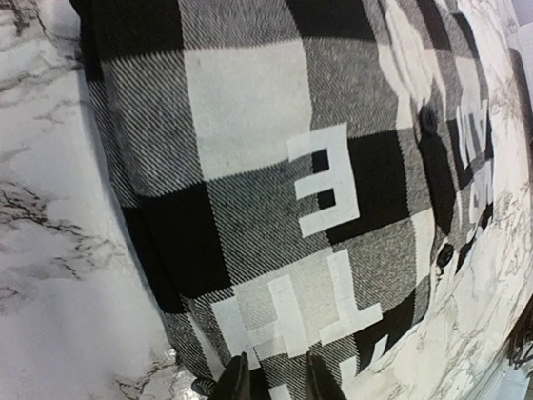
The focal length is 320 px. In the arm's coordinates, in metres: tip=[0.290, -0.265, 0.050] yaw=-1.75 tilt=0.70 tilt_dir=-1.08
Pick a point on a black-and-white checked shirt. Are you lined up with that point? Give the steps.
Black-and-white checked shirt: at (292, 119)
Where the gripper would land, going straight down: (255, 353)
Gap right in the picture ~ 0.009 m
Gap up in the picture ~ 0.079 m
Picture right, in the arm's axes = (cos(yaw), sin(yaw)) = (cos(-1.75), sin(-1.75)) = (-0.178, -0.984)
Picture up, in the arm's axes = (-sin(yaw), cos(yaw)) = (0.984, -0.178)
Move = gap right * picture right + gap up * picture up = 0.009 * (-0.178, -0.984) + 0.079 * (0.984, -0.178) = (0.076, -0.023) m
Goal = tip + move = (0.290, -0.265) + (0.076, -0.023) = (0.366, -0.288) m
Length of the move = sqrt(0.076**2 + (-0.023)**2) = 0.079 m
Lined up (within 0.02 m)? 0.079 >= 0.02, so no
